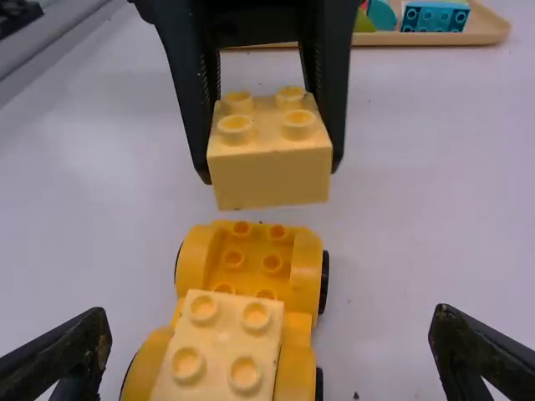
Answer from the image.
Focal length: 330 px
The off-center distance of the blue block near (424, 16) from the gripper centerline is 160 millimeters right.
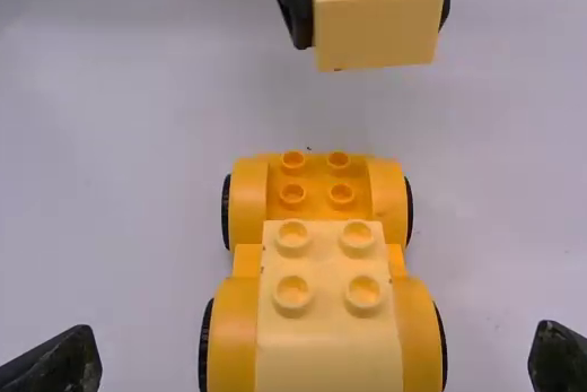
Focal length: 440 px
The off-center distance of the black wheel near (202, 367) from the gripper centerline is 27 millimeters left.
